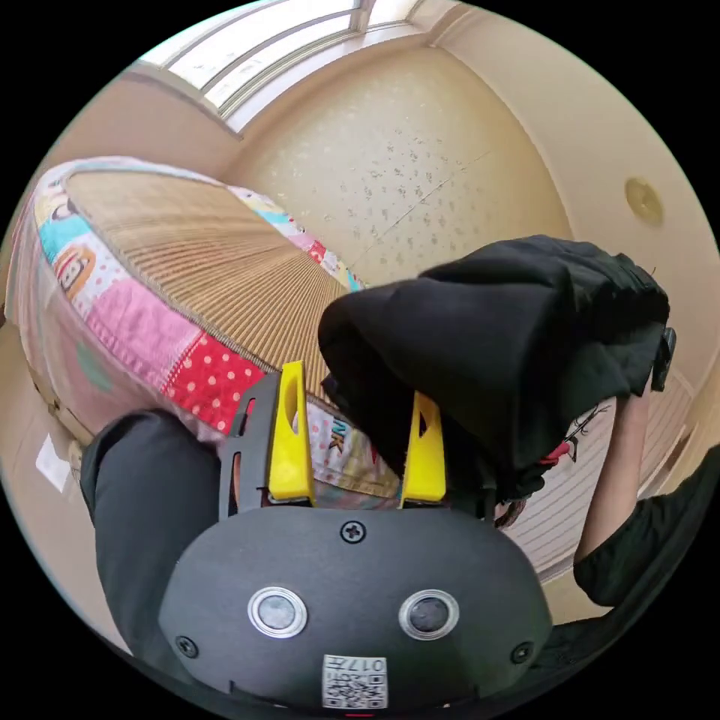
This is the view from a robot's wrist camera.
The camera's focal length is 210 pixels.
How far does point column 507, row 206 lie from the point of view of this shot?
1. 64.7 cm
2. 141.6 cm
2

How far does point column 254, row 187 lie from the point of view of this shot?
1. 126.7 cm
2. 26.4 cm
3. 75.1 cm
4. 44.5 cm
1

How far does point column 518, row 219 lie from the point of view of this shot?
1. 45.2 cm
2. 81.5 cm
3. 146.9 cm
3

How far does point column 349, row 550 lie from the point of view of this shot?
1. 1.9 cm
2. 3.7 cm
2

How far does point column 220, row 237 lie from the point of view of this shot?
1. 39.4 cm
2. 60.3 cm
1

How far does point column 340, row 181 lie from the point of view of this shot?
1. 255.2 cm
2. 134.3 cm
2

